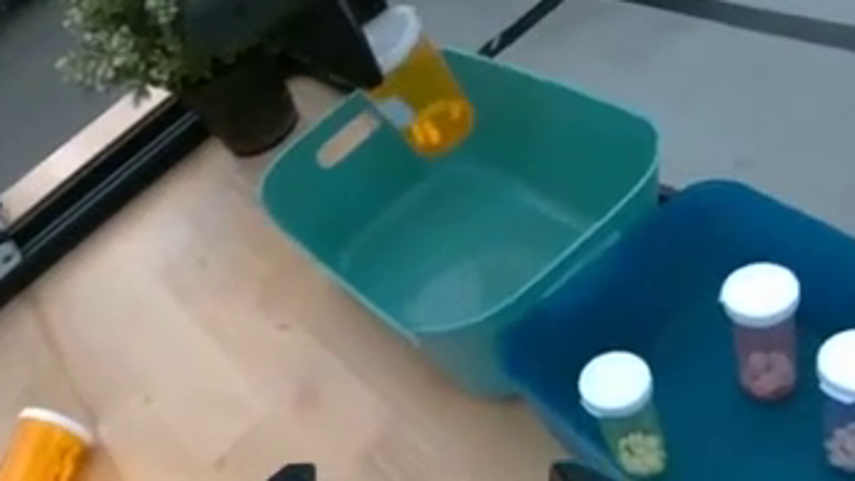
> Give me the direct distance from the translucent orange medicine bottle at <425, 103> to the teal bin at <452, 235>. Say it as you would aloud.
ninety-one millimetres
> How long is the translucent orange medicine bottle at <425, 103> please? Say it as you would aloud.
seventy-seven millimetres
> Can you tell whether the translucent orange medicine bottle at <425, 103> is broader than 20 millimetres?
yes
